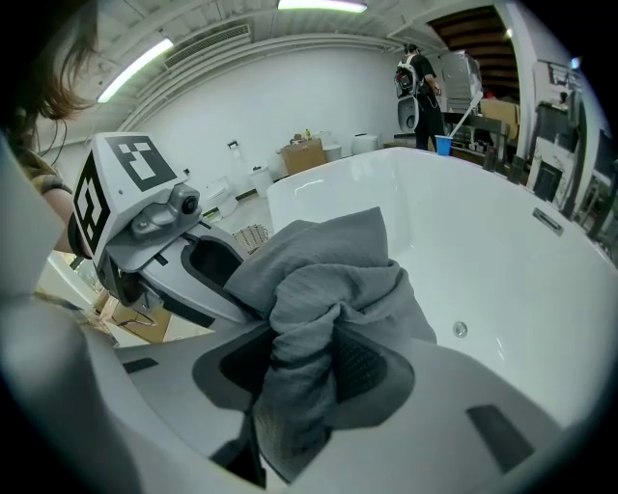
Could you tell me how far apart the spot at [311, 115] and the spot at [406, 205] really are? Answer in feet. Number only.
Answer: 9.2
How far from the spot at [347, 192] is the spot at [352, 149]? Answer in feet. Number only.
Answer: 9.4
distance from the spot at [384, 209] to the spot at [223, 166]? Answer in feet. Number only.
Answer: 9.8
From the camera's point of view, is the spot at [254, 144] or the spot at [347, 192] farther away?
Answer: spot at [254, 144]
For this image, determine the depth of the spot at [406, 205]. Answer in feet. Number only.
Answer: 2.0
